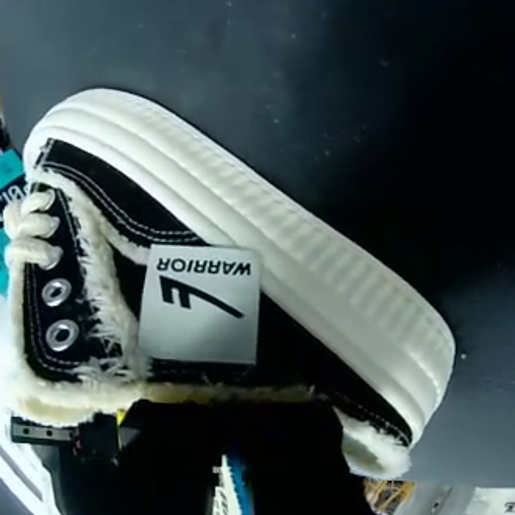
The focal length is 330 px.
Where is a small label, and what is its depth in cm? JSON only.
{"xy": [198, 316], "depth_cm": 9.5}
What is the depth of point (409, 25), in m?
0.052
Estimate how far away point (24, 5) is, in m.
0.155
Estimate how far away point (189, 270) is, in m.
0.100
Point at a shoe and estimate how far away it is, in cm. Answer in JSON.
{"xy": [127, 180], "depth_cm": 12.1}
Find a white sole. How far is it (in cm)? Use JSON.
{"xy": [323, 280], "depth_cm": 10.1}
